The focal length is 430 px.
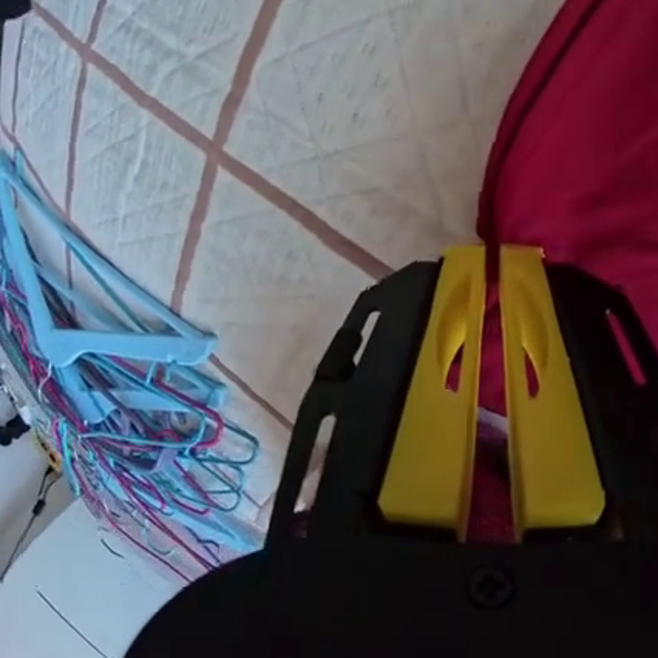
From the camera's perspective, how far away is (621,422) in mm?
65

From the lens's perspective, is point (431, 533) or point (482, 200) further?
point (482, 200)

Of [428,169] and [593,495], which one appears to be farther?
[428,169]

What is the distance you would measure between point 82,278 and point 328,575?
1.553ft

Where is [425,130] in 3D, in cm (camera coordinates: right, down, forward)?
(3.7, -8.2, 16.5)

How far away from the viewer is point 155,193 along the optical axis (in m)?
0.296

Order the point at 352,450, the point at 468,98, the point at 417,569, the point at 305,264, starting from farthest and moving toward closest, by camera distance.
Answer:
the point at 305,264 → the point at 468,98 → the point at 352,450 → the point at 417,569

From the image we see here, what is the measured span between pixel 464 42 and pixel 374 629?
0.177 metres

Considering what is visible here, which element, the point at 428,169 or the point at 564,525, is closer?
the point at 564,525

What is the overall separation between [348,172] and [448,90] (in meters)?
0.063

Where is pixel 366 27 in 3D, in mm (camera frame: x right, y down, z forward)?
(8, -126, 156)

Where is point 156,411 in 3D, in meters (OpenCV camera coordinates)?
(-0.180, 0.086, 0.445)

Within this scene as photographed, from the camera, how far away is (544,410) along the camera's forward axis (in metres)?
0.073

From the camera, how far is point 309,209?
0.726ft

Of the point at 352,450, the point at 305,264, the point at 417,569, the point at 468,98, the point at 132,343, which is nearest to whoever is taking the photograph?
the point at 417,569

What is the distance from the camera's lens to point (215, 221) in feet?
0.886

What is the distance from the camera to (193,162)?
25.7cm

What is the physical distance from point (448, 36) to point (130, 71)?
0.751ft

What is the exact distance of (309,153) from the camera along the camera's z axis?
20.5 cm

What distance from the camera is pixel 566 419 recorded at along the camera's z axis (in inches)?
2.75

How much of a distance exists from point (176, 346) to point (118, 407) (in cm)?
16.5

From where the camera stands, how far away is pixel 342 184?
7.98 inches
